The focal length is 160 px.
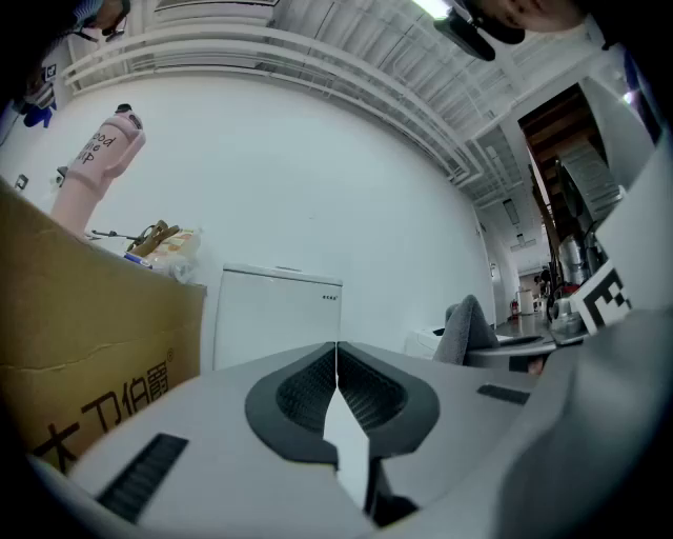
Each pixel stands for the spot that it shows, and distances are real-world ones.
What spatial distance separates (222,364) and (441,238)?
5.566 ft

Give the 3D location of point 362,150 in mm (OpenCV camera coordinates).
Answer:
(215, -950, 1107)

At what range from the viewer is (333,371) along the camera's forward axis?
0.098m

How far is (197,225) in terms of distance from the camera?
0.518 metres

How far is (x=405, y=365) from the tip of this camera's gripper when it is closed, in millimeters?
48

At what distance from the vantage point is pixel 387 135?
142.3cm

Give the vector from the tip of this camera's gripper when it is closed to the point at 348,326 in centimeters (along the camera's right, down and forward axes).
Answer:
(5.2, 22.5, 60.0)

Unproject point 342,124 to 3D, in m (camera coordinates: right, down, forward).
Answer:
(0.057, -1.239, 1.105)

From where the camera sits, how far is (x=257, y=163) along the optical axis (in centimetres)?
69.3

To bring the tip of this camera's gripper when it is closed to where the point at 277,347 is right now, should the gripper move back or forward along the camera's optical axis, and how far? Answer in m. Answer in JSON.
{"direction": "forward", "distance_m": 0.268}

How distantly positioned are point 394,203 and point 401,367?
1224mm

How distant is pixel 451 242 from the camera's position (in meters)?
1.405

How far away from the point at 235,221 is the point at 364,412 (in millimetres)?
739

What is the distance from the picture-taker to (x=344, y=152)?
3.285 ft

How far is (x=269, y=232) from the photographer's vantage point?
25.70 inches

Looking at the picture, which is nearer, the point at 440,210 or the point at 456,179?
the point at 440,210

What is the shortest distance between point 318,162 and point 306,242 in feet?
1.800

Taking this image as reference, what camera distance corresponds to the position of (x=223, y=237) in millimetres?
561

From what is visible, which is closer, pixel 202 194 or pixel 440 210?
pixel 202 194

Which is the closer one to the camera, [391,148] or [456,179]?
[391,148]

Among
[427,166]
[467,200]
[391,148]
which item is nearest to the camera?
[391,148]

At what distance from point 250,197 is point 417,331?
3.436 feet

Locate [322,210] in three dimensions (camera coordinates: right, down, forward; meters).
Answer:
(-0.070, -0.299, 0.799)

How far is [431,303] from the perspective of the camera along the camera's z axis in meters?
1.030

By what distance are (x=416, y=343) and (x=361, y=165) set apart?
3.928 ft

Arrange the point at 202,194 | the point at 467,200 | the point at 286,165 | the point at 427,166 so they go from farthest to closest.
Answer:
the point at 467,200 > the point at 427,166 > the point at 286,165 > the point at 202,194

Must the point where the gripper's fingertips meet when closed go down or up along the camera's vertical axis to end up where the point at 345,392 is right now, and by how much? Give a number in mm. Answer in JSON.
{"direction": "down", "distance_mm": 33}
